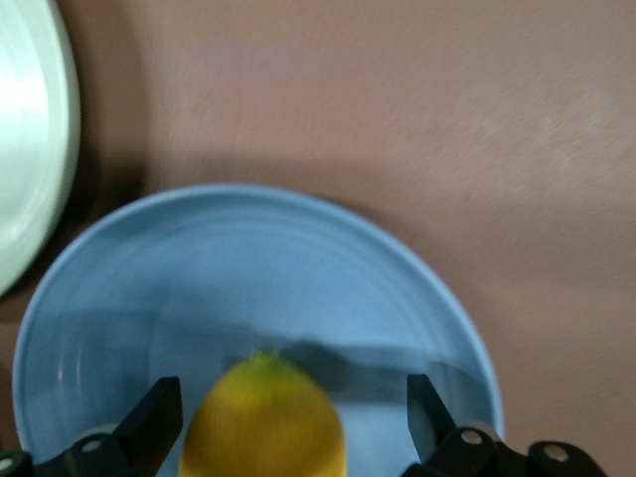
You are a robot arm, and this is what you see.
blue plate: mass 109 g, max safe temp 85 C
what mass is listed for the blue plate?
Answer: 109 g
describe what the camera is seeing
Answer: A black two-fingered gripper is over a yellow, lemon-like object and a blue plate on a brown surface, with part of a pale green dish at the upper left.
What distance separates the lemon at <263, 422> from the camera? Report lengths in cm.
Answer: 13.4 cm.
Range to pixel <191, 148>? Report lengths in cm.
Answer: Maybe 16.0 cm.
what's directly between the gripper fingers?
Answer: a yellow, lemon-like object
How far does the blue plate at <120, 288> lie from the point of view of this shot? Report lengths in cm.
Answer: I'd say 16.3 cm.
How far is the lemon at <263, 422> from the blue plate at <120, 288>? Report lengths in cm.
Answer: Roughly 8.4 cm in a straight line.
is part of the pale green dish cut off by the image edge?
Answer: Yes, it runs off the left edge.
